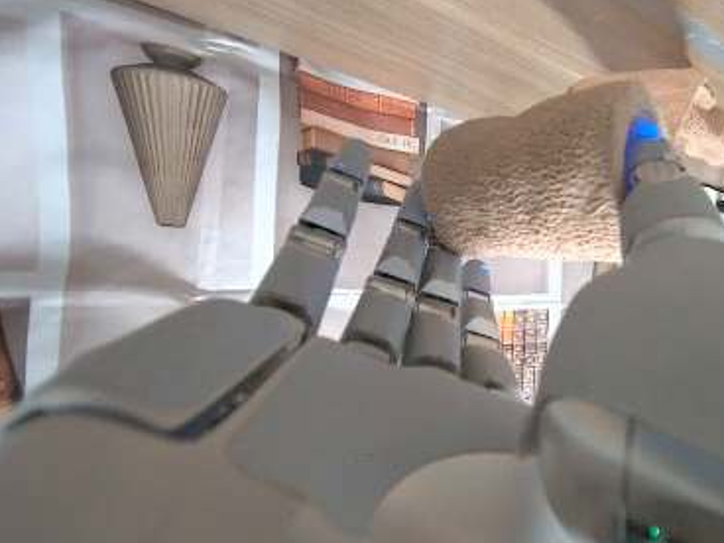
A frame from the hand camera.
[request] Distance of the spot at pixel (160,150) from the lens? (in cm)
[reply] 42.5
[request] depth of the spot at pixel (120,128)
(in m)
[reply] 0.417
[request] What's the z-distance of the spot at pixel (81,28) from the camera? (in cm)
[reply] 39.6
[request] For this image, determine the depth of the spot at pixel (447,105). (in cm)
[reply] 46.8
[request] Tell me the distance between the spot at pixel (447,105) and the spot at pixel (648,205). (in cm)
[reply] 41.9
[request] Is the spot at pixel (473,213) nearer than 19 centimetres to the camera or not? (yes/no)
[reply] Yes.
